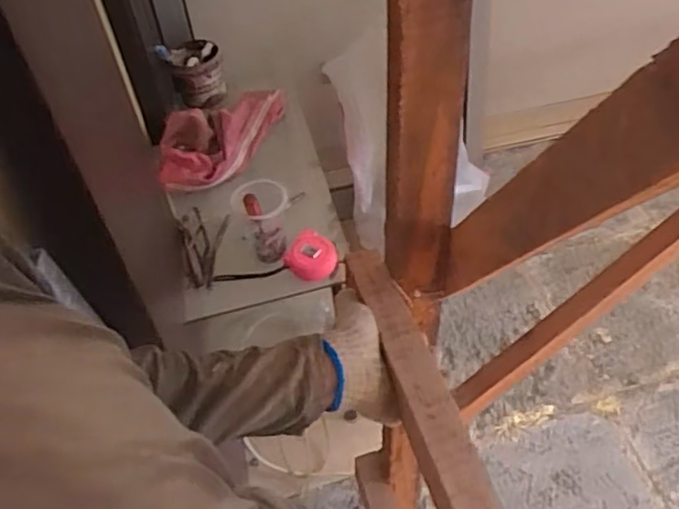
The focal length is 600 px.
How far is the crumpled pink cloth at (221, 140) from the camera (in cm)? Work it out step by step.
Endpoints: (159, 147), (283, 113)
Physical size ≈ 28.4 cm
Size in the image = √((283 − 159)² + (147 − 113)²) = 129 px
Depth = focal length × physical size ÷ size in the image = 600 × 28.4 ÷ 129 = 132.1 cm
